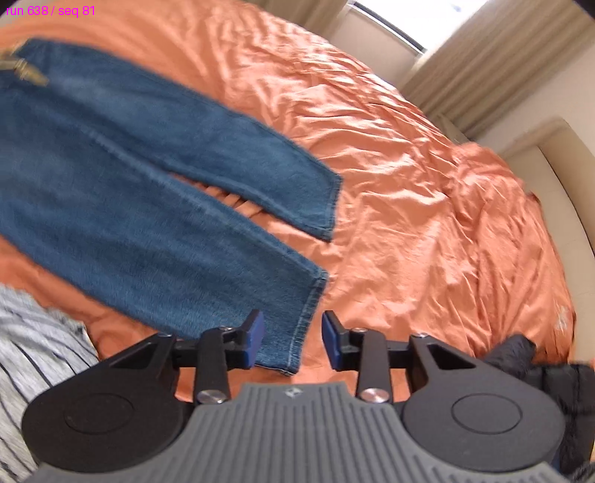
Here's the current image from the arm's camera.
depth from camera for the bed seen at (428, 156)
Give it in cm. Close to 78.7 centimetres.
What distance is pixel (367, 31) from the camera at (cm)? Around 127.9 centimetres.
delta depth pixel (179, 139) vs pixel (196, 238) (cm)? Approximately 7.0 centimetres.
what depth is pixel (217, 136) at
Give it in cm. Roughly 46.0 centimetres from the viewpoint.
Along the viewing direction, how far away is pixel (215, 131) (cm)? It's about 46.5 centimetres away.
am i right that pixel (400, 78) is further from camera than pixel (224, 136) Yes.
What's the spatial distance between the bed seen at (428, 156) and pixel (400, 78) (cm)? About 110.6 centimetres apart.
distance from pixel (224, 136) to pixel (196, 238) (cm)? Roughly 22.0 centimetres in a straight line.
